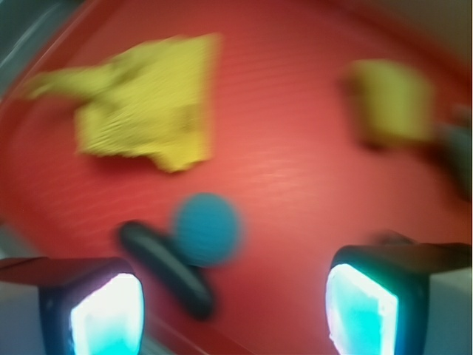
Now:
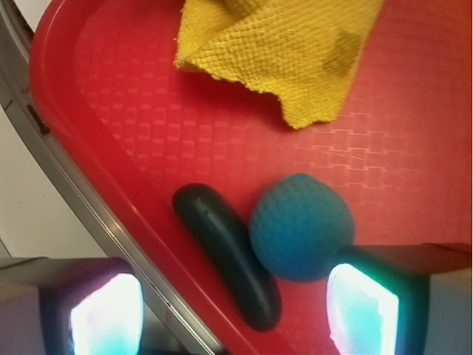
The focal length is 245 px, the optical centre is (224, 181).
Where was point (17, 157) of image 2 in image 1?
out of view
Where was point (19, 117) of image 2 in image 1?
out of view
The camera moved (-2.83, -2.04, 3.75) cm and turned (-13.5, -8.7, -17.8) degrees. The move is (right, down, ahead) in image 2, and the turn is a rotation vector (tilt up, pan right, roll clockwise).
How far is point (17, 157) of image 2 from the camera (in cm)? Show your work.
In image 1: out of view, so can't triangulate
Depth: about 15.1 cm
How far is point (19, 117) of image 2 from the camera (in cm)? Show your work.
In image 1: out of view, so can't triangulate
Depth: about 13.5 cm
